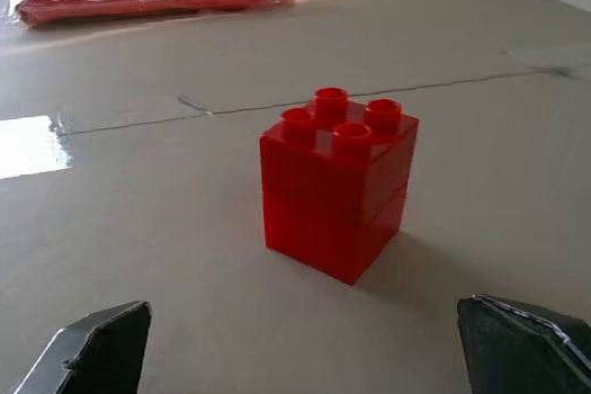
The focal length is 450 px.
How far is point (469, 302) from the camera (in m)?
0.093
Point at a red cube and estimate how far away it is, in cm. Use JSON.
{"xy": [338, 184], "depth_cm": 11.8}
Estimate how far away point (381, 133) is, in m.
0.124
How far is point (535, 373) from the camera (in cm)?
7.1
